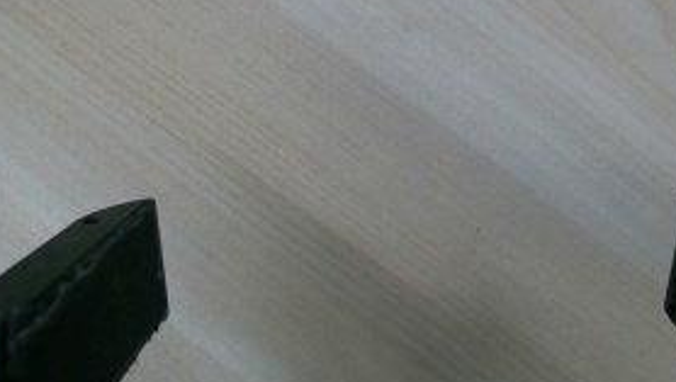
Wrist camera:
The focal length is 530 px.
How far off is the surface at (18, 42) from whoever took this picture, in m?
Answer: The camera is 0.142 m from the surface at (18, 42).
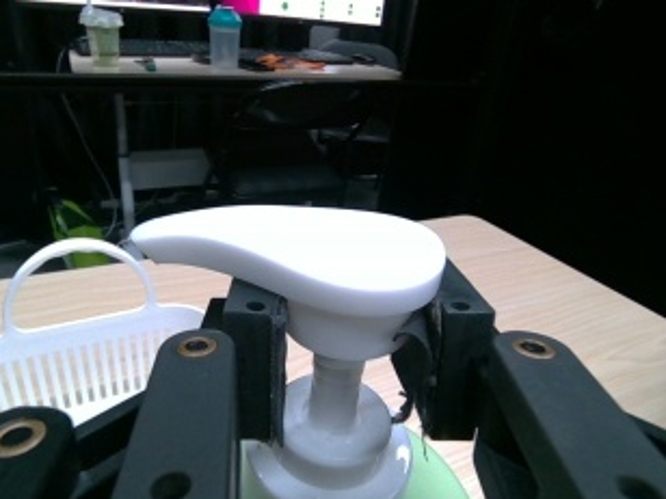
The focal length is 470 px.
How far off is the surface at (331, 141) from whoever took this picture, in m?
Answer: The camera is 1.766 m from the surface at (331, 141).
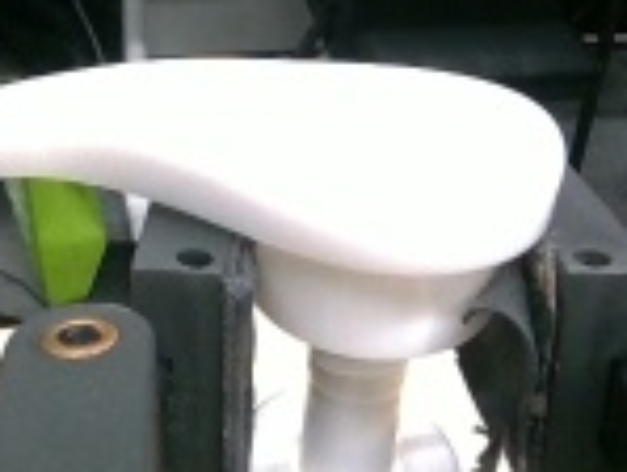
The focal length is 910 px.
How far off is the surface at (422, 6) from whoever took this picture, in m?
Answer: The camera is 1.386 m from the surface at (422, 6).
